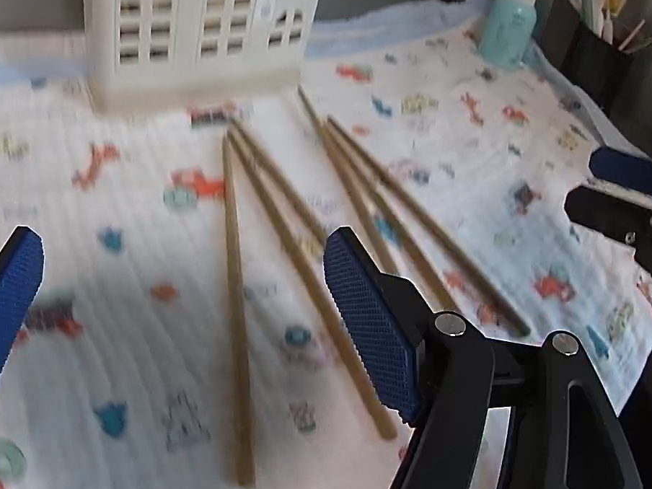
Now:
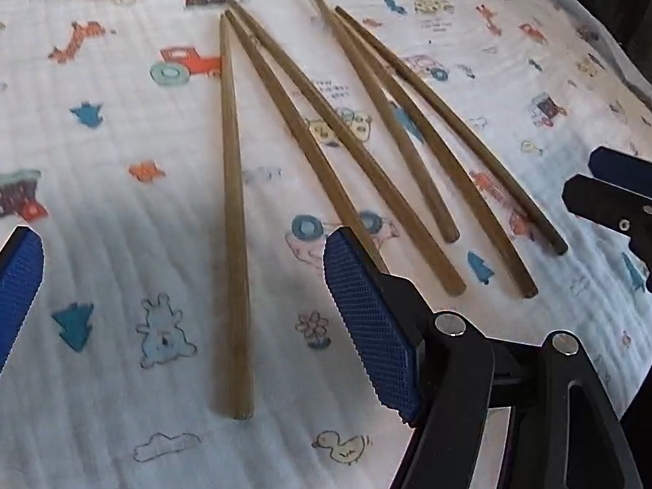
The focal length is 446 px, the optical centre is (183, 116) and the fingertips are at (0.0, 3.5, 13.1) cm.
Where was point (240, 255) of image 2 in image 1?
[243, 358]
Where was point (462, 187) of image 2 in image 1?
[434, 287]
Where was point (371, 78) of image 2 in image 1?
[357, 192]
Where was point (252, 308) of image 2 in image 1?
[251, 398]
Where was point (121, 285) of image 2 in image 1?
[148, 387]
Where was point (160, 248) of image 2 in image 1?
[177, 355]
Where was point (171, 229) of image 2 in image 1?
[185, 340]
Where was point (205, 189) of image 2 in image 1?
[213, 305]
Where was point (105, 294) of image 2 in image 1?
[136, 395]
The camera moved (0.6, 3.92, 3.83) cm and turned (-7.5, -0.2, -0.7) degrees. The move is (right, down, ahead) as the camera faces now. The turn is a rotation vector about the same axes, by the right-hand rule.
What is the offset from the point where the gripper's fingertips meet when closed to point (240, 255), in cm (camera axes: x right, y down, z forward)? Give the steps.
Match in image 1: (243, 358)
Lens distortion: too large to triangulate
Estimated depth ~ 17.1 cm
Right of the camera ~ 2.3 cm
Down from the camera ~ 5.6 cm
From the fingertips = (right, down, depth) - fingertips = (2.3, 5.6, 17.1) - (0.0, 3.5, 13.1) = (2.3, 2.1, 4.0) cm
If I closed now, would that point be between the fingertips? no
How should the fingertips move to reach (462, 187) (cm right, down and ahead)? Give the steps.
Match in image 1: (434, 287)
Lens distortion: too large to triangulate
Estimated depth ~ 20.1 cm
Right of the camera ~ 14.8 cm
Down from the camera ~ 3.8 cm
From the fingertips = (right, down, depth) - fingertips = (14.8, 3.8, 20.1) - (0.0, 3.5, 13.1) = (14.8, 0.3, 7.0) cm
If I closed now, would that point be between the fingertips? no
